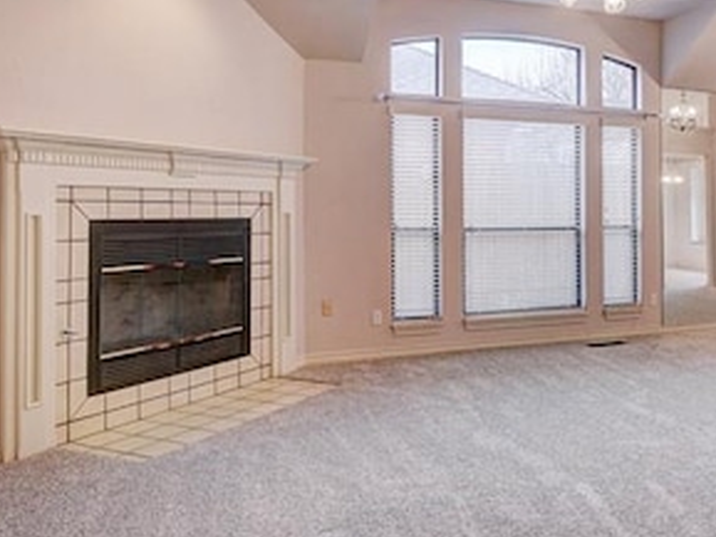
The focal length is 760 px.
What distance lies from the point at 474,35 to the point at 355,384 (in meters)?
3.00

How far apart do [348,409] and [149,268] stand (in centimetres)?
140

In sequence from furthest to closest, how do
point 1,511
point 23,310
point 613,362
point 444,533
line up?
point 613,362
point 23,310
point 1,511
point 444,533

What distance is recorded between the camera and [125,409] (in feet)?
15.0

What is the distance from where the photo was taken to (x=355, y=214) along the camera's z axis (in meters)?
6.01

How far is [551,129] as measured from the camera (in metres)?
6.34

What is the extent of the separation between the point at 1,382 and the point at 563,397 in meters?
2.96

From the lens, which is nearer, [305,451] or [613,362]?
[305,451]

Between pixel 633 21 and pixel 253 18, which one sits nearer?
pixel 253 18

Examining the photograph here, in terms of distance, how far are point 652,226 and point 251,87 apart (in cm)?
373

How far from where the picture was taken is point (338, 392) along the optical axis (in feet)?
16.6

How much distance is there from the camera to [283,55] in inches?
222

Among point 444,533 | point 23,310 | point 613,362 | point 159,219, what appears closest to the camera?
point 444,533

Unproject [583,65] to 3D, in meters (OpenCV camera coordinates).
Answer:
(1.99, -1.81, 6.36)

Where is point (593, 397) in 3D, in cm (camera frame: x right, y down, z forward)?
(147, 81, 460)

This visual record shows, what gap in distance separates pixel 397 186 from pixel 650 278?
100 inches

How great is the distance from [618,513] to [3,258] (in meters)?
2.95

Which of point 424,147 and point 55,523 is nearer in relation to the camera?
point 55,523

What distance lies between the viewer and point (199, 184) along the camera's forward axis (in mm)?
4928

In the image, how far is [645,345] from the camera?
6158mm

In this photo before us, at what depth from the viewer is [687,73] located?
21.3ft

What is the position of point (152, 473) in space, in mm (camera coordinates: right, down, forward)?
(-863, 895, 3714)

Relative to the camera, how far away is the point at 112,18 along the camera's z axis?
4.25 metres
